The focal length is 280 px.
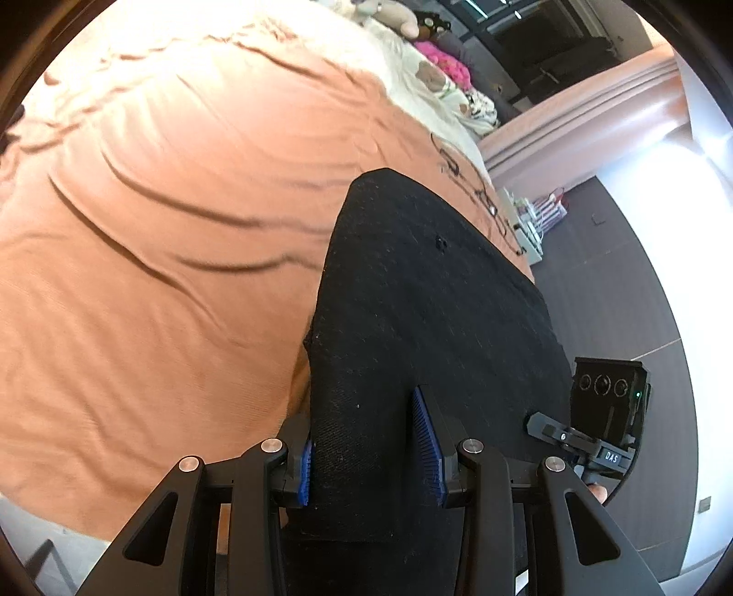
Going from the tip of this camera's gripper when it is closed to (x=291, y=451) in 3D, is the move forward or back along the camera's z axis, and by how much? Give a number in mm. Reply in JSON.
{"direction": "back", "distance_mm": 52}

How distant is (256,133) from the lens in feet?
0.99

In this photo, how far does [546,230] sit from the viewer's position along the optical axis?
161.6 centimetres

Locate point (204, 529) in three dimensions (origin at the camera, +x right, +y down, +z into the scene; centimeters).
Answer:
(-4.4, 5.6, 4.9)

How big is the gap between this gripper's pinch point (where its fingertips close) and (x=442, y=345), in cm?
5.0

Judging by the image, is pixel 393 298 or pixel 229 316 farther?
pixel 229 316

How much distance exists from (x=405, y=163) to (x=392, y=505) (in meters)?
0.60

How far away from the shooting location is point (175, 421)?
0.503 feet

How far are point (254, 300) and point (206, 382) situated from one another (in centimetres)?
8.5

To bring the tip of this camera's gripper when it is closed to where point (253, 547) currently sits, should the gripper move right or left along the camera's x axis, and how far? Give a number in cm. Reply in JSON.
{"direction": "left", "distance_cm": 2.4}

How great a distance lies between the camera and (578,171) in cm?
129.3

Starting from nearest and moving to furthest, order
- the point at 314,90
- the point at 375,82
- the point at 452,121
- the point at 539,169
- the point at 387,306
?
the point at 387,306 < the point at 314,90 < the point at 375,82 < the point at 452,121 < the point at 539,169

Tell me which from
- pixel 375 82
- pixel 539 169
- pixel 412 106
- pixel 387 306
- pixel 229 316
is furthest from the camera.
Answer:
pixel 539 169

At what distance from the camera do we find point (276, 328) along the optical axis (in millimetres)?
240

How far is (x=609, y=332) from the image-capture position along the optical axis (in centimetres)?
119.9

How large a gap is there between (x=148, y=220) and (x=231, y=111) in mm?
233

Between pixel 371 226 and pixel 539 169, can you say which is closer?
pixel 371 226

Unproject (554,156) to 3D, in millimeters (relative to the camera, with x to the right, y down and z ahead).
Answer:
(1124, -997, 1247)

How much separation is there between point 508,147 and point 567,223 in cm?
70.2

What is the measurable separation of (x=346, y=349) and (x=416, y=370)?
1.56 inches

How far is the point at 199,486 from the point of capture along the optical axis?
5.7cm

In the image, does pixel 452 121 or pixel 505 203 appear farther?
pixel 505 203

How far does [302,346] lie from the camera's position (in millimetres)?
251

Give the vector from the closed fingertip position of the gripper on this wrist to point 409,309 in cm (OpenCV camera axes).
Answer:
(2.0, -4.0, 1.5)

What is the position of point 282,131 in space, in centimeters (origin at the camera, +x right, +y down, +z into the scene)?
(-13.0, -27.6, 33.5)

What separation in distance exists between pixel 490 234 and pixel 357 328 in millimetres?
719

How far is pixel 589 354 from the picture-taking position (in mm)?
1269
